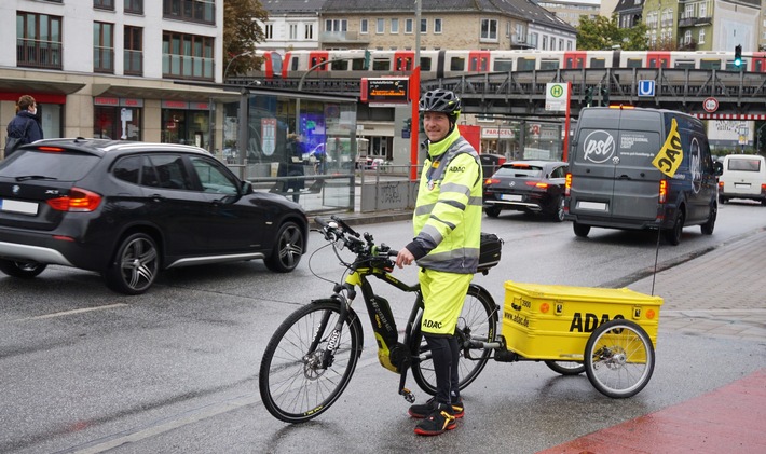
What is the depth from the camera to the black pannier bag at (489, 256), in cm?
654.3
